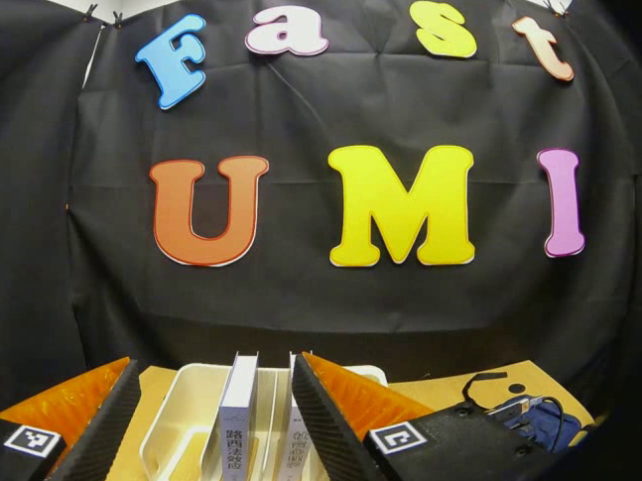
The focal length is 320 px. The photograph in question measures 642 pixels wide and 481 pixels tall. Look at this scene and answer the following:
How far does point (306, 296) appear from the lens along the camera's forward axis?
26.52 inches

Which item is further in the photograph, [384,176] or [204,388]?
[384,176]

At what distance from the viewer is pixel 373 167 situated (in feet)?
2.16

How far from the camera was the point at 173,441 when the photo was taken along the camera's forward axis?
37.3 cm

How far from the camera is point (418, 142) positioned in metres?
0.65

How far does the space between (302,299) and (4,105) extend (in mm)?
933

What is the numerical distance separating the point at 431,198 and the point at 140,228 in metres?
0.68

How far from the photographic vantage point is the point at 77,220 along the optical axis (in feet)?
2.08

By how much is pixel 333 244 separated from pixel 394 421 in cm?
57.8

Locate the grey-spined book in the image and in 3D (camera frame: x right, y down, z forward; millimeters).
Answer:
[237,422], at (-67, 214, 266)

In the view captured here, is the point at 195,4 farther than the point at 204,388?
Yes

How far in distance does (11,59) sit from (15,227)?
563 millimetres

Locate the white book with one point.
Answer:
[293, 452]

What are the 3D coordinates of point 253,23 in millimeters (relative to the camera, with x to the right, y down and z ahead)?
(-127, -686, 674)

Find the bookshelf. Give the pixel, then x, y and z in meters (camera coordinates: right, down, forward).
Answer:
(178, 432), at (-0.203, 0.375, 0.398)

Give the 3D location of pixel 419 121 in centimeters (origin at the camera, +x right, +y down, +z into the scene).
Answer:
(24.3, -29.3, 65.3)

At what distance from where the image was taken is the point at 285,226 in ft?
2.22

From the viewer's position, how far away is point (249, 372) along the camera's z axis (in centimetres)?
34.9

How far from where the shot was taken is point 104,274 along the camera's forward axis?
665 mm

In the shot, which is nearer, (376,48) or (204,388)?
(204,388)
